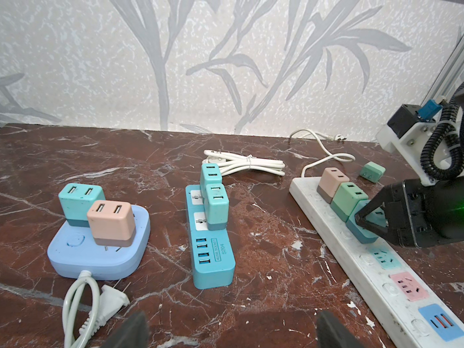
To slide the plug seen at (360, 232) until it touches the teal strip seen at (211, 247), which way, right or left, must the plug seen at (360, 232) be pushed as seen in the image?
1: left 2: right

1

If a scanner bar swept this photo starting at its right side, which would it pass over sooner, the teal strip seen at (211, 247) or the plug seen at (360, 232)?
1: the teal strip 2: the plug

2

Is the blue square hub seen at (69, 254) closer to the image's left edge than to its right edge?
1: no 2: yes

2

